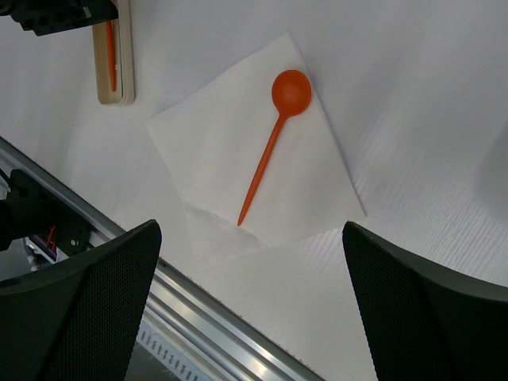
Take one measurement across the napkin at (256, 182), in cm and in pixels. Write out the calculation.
Real size ≈ 19.8 cm
Edges: (216, 77), (281, 244)
Size in the image = √((281 − 216)² + (244 − 77)²) = 179 px
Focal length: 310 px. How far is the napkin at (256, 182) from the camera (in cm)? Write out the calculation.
Depth = focal length × real size / size in the image = 310 × 19.8 / 179 = 34.3 cm
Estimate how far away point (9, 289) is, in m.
0.068
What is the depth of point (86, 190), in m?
0.467
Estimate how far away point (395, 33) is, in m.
0.269
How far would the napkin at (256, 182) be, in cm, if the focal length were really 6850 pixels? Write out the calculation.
Depth = focal length × real size / size in the image = 6850 × 19.8 / 179 = 757.7 cm
